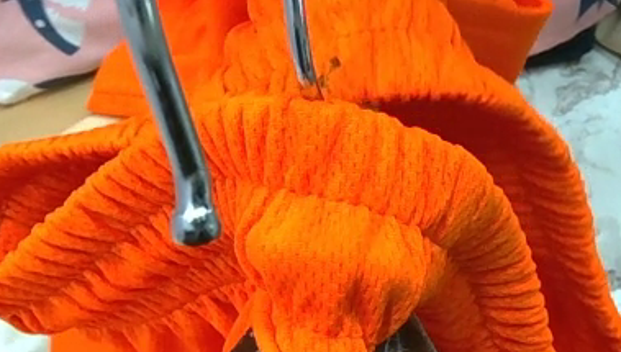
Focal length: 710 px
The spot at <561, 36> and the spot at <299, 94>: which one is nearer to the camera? The nearer one is the spot at <299, 94>.
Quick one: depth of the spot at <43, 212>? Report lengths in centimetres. Estimated at 17.3 cm.
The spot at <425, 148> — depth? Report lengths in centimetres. Roughly 11.0 cm from the viewpoint.
